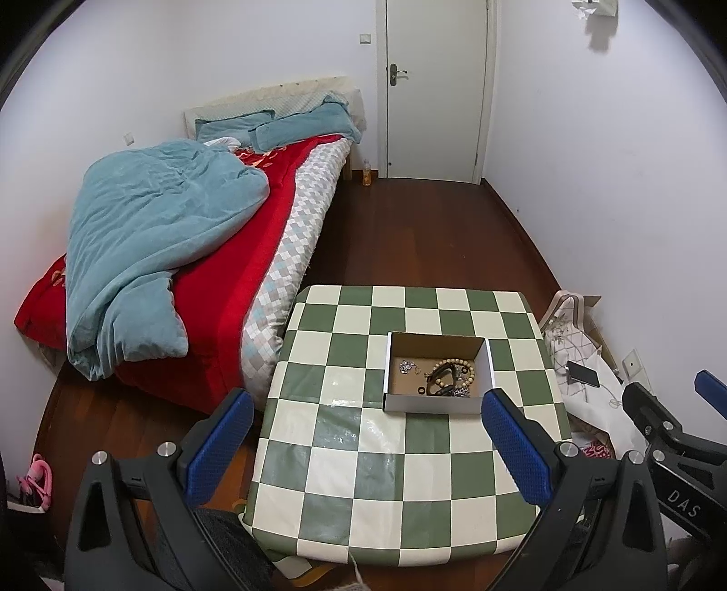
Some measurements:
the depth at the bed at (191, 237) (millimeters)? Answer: Somewhere near 619 millimeters.
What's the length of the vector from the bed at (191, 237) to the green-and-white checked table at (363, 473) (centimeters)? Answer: Close to 68 centimeters.
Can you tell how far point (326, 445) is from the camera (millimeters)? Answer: Close to 406 millimeters.
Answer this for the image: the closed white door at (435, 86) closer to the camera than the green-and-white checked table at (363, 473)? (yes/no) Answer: No.
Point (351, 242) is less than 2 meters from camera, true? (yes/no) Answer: Yes.
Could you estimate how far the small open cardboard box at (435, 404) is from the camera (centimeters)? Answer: About 41 centimeters from the camera.
